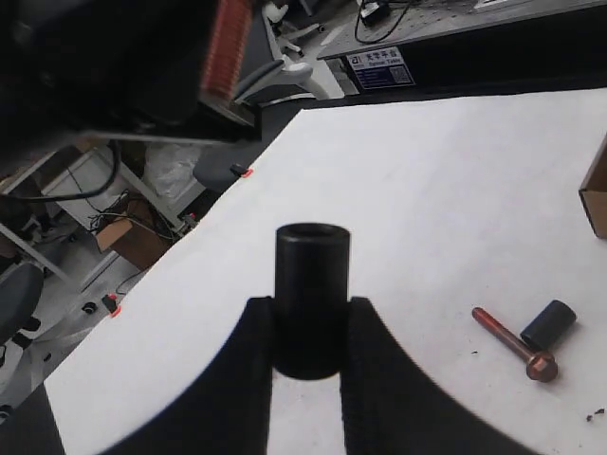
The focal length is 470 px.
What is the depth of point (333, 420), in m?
0.35
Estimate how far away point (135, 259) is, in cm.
232.3
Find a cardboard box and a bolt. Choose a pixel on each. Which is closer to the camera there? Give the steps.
Cardboard box: at (593, 190), depth ≈ 32.1 cm
Bolt: at (542, 369), depth ≈ 28.3 cm
Compare the depths: 28.3 < 32.1
Closer: bolt
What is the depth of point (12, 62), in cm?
16.6
